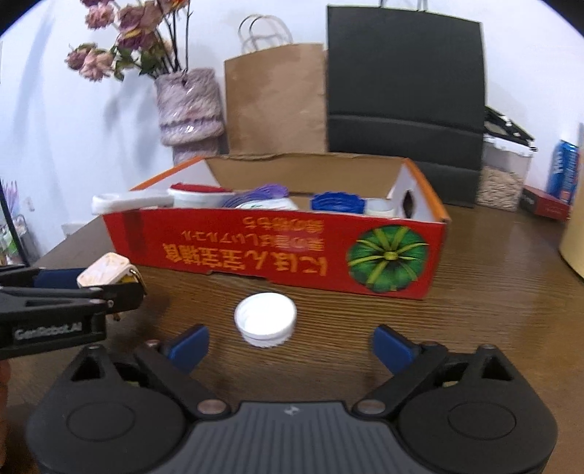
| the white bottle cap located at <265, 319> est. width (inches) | 1.6 |
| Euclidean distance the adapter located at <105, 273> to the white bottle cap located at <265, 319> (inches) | 4.7 |
